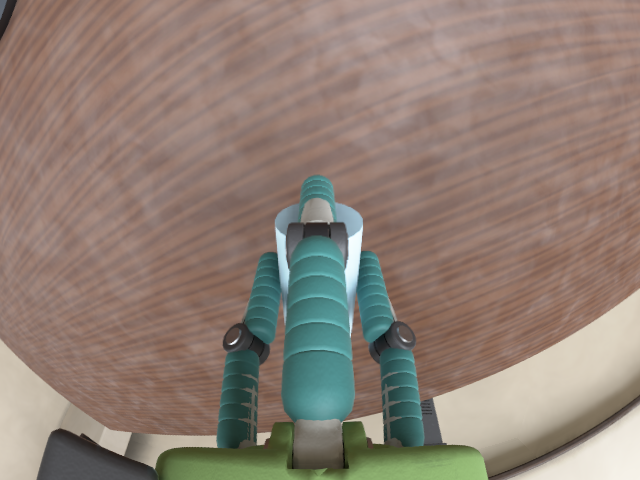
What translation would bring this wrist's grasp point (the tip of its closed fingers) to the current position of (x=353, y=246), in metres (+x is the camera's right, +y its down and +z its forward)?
(0.014, -0.004, -0.021)

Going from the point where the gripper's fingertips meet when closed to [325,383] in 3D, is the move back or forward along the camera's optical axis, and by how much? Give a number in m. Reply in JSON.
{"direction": "back", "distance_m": 0.088}

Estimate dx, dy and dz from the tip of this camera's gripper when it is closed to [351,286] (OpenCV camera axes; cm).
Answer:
(1.4, 1.3, -0.9)

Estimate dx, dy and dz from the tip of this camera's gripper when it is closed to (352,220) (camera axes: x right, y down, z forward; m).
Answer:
(0.014, -0.015, -0.014)

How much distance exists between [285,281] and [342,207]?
41 mm

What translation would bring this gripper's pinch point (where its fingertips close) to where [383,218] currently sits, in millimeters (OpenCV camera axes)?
(60, -27, 137)

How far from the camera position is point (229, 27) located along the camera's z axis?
0.18 meters

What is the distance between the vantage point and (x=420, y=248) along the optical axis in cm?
28.7

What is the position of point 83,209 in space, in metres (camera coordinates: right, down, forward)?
(-0.280, -0.036, 0.265)

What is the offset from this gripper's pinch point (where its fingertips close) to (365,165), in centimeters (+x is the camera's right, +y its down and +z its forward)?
(4.0, -7.0, 11.0)

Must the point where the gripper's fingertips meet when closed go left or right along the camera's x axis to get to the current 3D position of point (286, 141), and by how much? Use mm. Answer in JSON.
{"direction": "left", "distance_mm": 27}

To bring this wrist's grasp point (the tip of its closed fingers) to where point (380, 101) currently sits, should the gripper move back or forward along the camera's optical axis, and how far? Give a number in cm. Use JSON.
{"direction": "forward", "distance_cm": 8.0}

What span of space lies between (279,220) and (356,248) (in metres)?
0.03

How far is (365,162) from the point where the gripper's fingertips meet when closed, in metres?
0.14

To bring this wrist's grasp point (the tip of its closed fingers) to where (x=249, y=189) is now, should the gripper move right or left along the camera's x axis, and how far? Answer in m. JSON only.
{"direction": "left", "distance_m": 0.063}

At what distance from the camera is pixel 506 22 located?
16.4cm

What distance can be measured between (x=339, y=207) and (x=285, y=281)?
0.04 meters

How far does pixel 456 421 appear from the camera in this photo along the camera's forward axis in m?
1.09

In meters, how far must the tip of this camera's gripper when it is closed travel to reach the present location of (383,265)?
0.18

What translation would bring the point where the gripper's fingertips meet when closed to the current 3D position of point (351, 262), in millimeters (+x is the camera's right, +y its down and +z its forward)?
(13, 2, -17)
